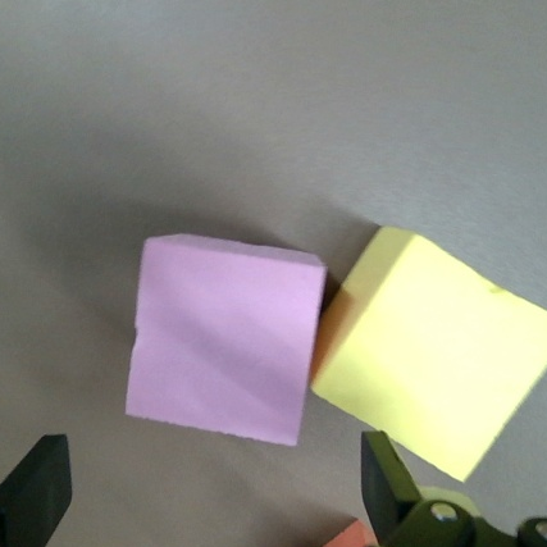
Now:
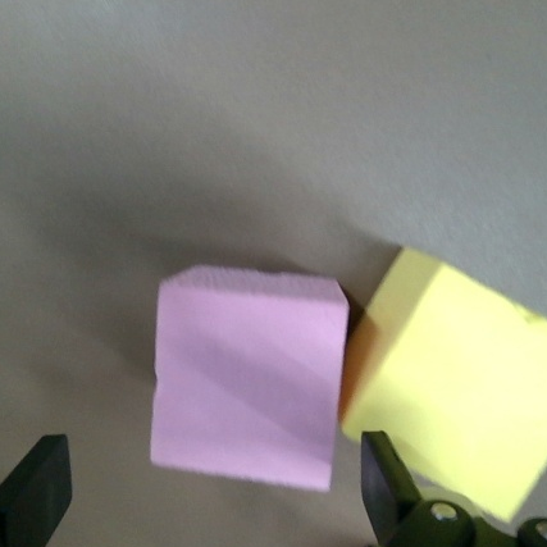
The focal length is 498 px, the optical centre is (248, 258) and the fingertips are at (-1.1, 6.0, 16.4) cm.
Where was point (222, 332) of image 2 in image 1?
[202, 288]
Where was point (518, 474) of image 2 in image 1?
[474, 440]
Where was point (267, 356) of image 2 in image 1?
[244, 313]
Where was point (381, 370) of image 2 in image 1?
[352, 333]
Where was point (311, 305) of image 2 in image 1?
[290, 267]
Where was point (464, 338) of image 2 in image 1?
[431, 306]
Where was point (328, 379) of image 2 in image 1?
[302, 337]
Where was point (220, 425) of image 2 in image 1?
[196, 379]
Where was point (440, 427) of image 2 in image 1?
[404, 392]
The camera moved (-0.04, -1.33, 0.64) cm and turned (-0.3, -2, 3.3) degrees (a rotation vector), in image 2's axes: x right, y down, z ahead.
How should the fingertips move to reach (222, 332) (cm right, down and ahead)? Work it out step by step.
In image 1: (202, 288)
Lens distortion: small
Without the rotation = (202, 288) rotated by (0.3, 2, -3.3) degrees = (221, 287)
Parallax in y = 287 - 332 = -45 px
Pixels from centre = 287 - 258 = 29 px
Depth = (focal length × move down - pixels from centre × move ahead) / parallax = (498 × (-1.33) - 29 × 0.64) / (-45) = (-662.34 - 18.56) / (-45) = -680.9 / (-45) = 15.1 cm
Right of the camera = (x - centre x) × depth / focal length = (222 - 248) × 15.1 / 498 = -0.8 cm
Down from the camera = (y - centre y) × depth / focal length = (332 - 258) × 15.1 / 498 = 2.2 cm
From the fingertips = (right, down, depth) - fingertips = (-0.8, 2.2, 15.1) - (-1.1, 6.0, 16.4) = (0.3, -3.8, -1.3) cm
Would closing now pinch that exact spot? no
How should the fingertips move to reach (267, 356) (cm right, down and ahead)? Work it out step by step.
In image 1: (244, 313)
Lens distortion: small
Without the rotation = (244, 313) rotated by (0.3, 2, -3.3) degrees = (264, 310)
Parallax in y = 310 - 356 = -46 px
Pixels from centre = 310 - 258 = 52 px
Depth = (focal length × move down - pixels from centre × move ahead) / parallax = (498 × (-1.33) - 52 × 0.64) / (-46) = (-662.34 - 33.28) / (-46) = -695.62 / (-46) = 15.1 cm
Right of the camera = (x - centre x) × depth / focal length = (267 - 248) × 15.1 / 498 = 0.6 cm
Down from the camera = (y - centre y) × depth / focal length = (356 - 258) × 15.1 / 498 = 3.0 cm
From the fingertips = (right, down, depth) - fingertips = (0.6, 3.0, 15.1) - (-1.1, 6.0, 16.4) = (1.7, -3.0, -1.3) cm
Would closing now pinch that exact spot? no
